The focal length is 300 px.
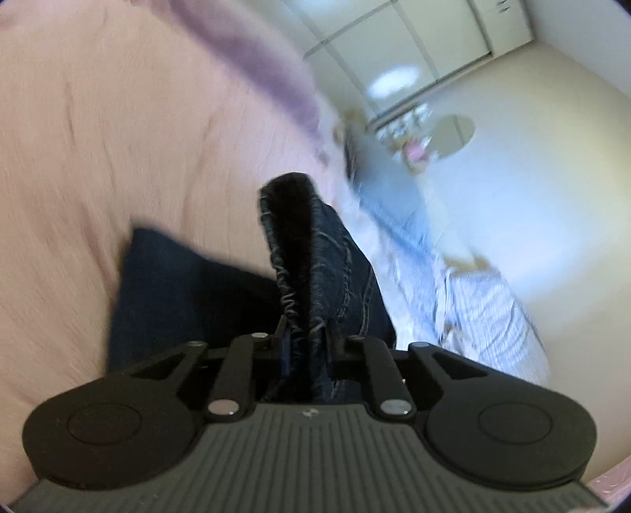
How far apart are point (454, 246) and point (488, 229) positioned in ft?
0.98

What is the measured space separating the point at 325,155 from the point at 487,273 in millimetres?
901

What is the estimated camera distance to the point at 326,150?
79.3 cm

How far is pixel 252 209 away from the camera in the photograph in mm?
369

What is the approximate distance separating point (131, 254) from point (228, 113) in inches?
13.91

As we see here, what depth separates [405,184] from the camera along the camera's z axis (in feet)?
3.09

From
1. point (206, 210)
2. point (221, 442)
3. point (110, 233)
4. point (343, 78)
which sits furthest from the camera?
point (343, 78)

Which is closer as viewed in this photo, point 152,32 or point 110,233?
point 110,233

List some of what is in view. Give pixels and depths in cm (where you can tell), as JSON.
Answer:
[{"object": "dark blue denim jeans", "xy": [312, 253]}, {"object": "pale pink bedspread", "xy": [99, 158], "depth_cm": 17.7}, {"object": "round mirror", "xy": [454, 136]}]

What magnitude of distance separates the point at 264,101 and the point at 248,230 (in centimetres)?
38.6

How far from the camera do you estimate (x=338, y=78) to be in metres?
1.92

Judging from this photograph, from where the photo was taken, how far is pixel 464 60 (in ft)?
5.97

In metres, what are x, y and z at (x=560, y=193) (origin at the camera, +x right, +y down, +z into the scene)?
(1.408, -0.341, 1.190)

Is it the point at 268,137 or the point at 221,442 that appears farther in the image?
the point at 268,137

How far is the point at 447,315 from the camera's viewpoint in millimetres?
1024

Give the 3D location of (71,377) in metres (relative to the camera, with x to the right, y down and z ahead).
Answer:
(-0.119, 0.062, 0.100)

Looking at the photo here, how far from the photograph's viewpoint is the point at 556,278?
3.581 ft

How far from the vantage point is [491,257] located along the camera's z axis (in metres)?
1.35
